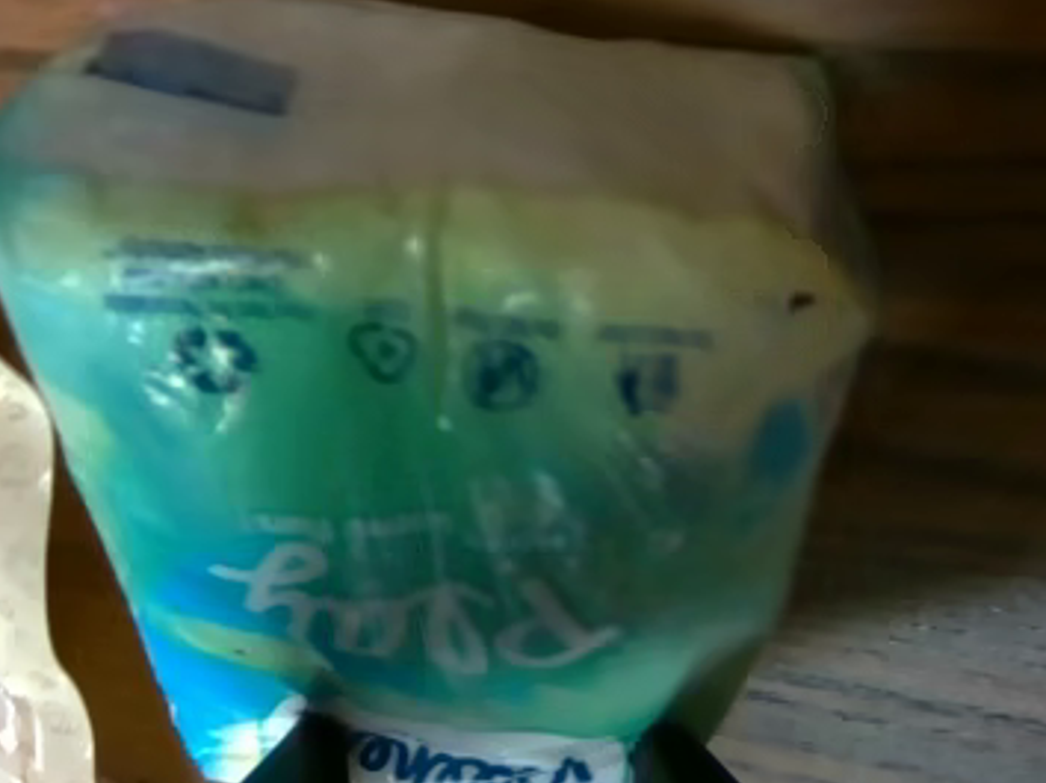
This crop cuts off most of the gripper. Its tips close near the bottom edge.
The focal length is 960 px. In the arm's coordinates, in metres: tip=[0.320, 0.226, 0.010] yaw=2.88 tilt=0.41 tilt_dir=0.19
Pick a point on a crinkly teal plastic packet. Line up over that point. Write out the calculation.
Crinkly teal plastic packet: pixel (415, 255)
Going straight down, the gripper lands at: (500, 770)
Error right in the image ≈ -0.005 m
Error up in the image ≈ 0.057 m
Image right, in the arm's axes = (cos(yaw), sin(yaw)) = (cos(2.88), sin(2.88)) = (-0.966, 0.259)
Image up, in the arm's axes = (-sin(yaw), cos(yaw)) = (-0.259, -0.966)
Move = error right × image right + error up × image up = -0.005 × (-0.966, 0.259) + 0.057 × (-0.259, -0.966) = (-0.010, -0.056) m
New position = tip + move = (0.320, 0.226) + (-0.010, -0.056) = (0.310, 0.170) m
Distance to move = √((-0.010)² + (-0.056)²) = 0.057 m
Lined up to begin with (within 0.02 m)? 0.057 ≥ 0.02, so no
